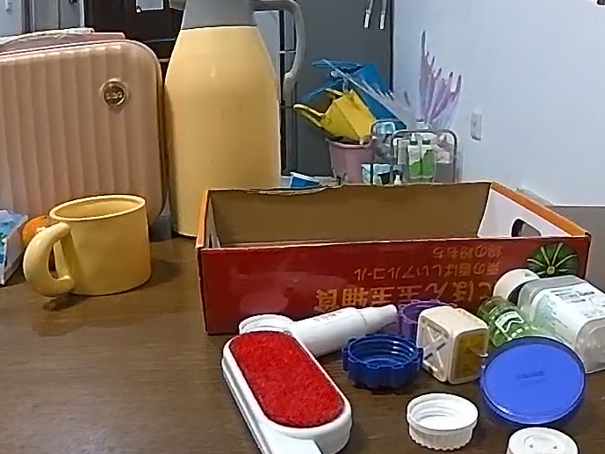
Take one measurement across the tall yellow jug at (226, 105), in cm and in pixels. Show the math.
True span: about 13.3 cm
Endpoints: (166, 102), (279, 109)
Span in pixels = sqrt((279 - 166)^2 + (109 - 102)^2) = 113 px
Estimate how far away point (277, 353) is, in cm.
41.3
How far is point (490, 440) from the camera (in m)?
0.368
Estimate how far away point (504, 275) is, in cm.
51.5
